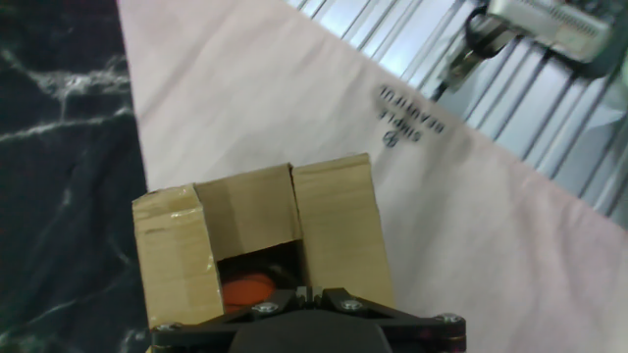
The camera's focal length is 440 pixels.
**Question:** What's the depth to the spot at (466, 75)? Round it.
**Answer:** I'd estimate 49cm.

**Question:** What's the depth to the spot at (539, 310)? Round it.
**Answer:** I'd estimate 48cm.

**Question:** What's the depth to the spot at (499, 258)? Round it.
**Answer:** I'd estimate 48cm.

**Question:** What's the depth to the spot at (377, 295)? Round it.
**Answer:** I'd estimate 30cm.

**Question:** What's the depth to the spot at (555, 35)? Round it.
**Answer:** I'd estimate 32cm.

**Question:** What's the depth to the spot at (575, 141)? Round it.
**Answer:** I'd estimate 51cm.

